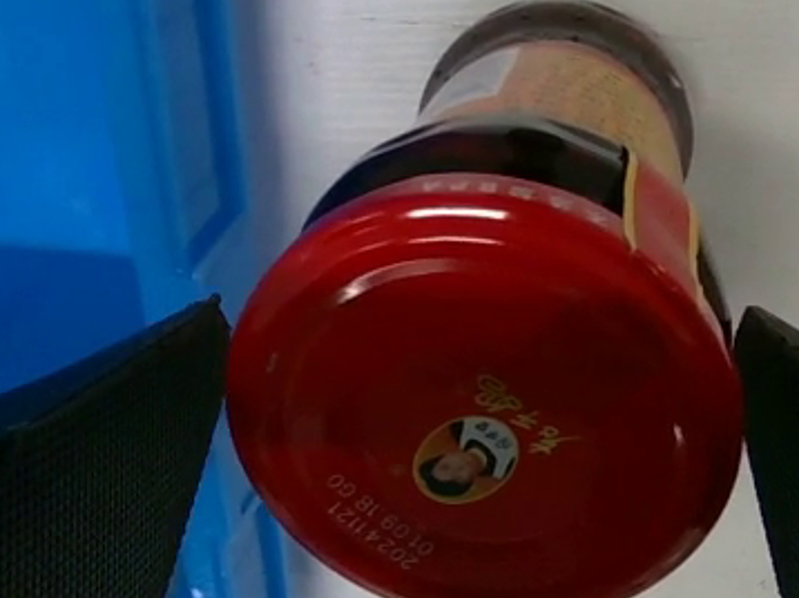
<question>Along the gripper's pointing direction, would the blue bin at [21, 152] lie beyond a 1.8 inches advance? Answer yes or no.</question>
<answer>Yes</answer>
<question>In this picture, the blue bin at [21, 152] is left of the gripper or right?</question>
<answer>Left</answer>
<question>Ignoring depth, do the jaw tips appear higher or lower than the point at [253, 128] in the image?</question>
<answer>Lower</answer>
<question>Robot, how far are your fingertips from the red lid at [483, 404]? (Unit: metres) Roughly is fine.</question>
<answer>Approximately 0.05 metres</answer>
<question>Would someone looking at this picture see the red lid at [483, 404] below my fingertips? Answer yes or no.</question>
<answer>Yes</answer>
